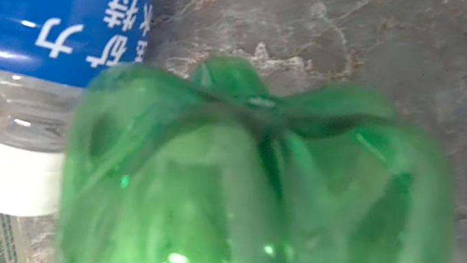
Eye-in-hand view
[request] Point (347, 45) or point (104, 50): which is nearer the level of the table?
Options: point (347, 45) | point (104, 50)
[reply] point (347, 45)
